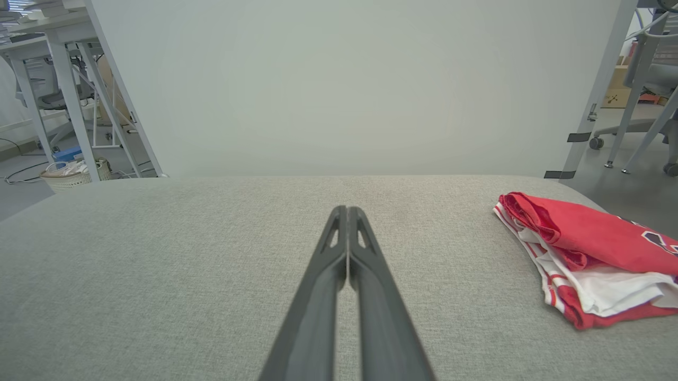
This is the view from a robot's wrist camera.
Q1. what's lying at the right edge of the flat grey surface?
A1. folded red and white cloth

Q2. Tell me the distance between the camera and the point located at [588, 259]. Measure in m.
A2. 0.241 m

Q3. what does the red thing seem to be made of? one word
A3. fabric

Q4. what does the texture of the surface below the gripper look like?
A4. it has a fine, speckled, fabric-like texture in a greyish tone.

